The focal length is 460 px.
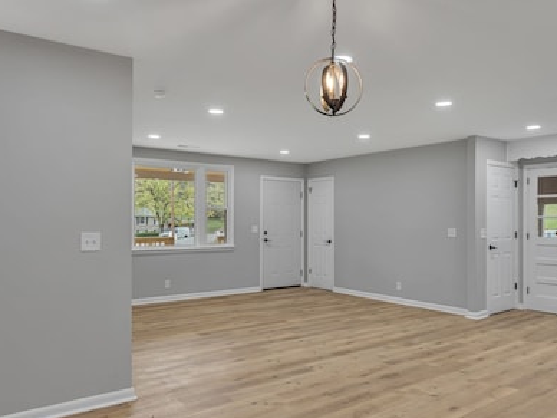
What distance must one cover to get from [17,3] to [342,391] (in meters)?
3.29

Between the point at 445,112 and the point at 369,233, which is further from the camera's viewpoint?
the point at 369,233

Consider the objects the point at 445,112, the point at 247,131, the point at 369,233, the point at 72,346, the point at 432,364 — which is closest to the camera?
the point at 72,346

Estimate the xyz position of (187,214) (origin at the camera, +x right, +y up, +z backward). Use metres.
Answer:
(-1.55, -0.11, -7.78)

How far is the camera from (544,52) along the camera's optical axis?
10.6ft

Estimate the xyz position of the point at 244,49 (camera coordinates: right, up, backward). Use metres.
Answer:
(-0.23, 1.08, -3.19)

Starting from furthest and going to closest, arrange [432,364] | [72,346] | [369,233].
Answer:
[369,233] → [432,364] → [72,346]

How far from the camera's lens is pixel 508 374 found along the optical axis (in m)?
3.86

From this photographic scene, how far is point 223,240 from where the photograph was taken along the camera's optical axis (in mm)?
8155

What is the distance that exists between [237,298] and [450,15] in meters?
5.96

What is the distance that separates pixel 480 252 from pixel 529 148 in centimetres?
162

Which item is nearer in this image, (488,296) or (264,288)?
(488,296)

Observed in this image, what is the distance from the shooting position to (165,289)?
7.31 m

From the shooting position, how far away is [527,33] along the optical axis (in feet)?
9.62

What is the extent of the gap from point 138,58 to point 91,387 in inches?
92.0

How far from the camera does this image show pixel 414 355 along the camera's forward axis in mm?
4392

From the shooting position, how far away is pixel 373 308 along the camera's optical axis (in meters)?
6.84

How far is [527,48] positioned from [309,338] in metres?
3.45

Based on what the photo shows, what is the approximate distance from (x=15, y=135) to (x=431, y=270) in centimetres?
570

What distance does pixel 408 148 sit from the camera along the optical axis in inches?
284

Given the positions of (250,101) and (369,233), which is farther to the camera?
(369,233)

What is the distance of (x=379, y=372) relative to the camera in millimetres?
3886

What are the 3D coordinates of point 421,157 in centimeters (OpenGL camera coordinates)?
(218, 77, -702)
